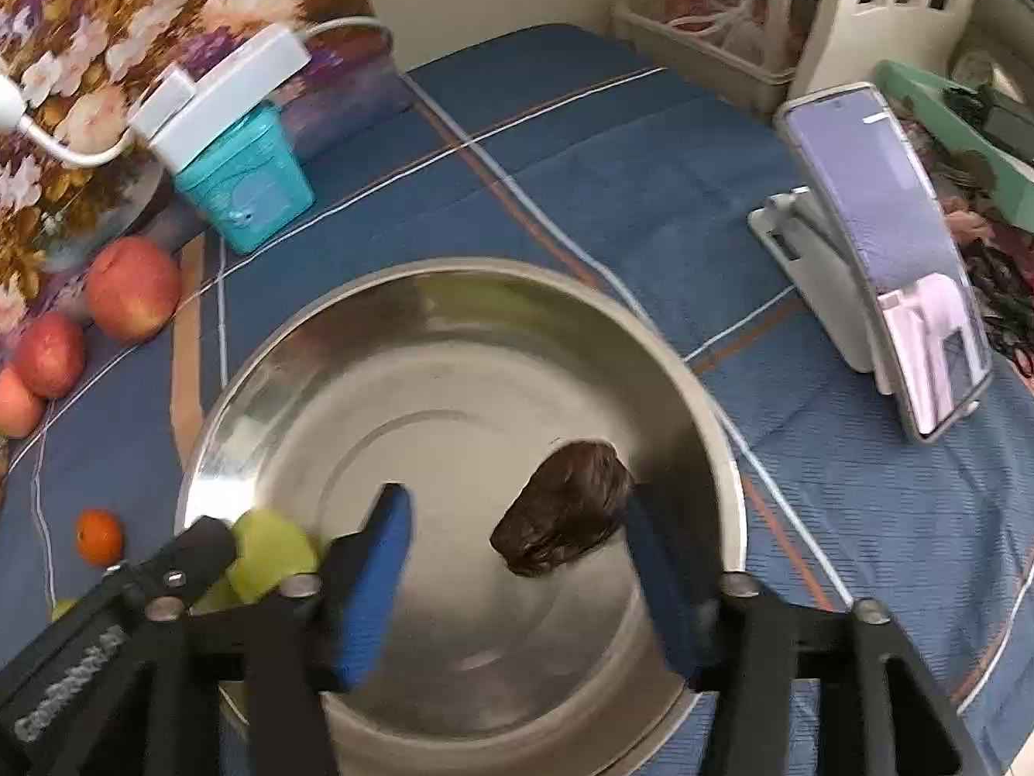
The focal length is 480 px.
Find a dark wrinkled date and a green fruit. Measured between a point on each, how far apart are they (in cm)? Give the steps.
Dark wrinkled date: at (565, 512), depth ≈ 15.6 cm
Green fruit: at (273, 548), depth ≈ 16.5 cm
Offset in the image plane ≈ 11.7 cm
Depth offset = 16.5 − 15.6 = 0.9 cm
Total distance = √(offset in the image plane² + depth offset²) = √(11.7² + 0.9²) = 11.7 cm
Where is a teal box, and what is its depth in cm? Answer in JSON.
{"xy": [247, 184], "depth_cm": 26.0}
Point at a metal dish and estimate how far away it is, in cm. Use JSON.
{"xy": [510, 698], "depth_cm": 14.9}
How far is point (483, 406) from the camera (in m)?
0.211
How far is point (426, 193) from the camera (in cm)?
28.8
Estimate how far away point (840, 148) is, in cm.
15.2
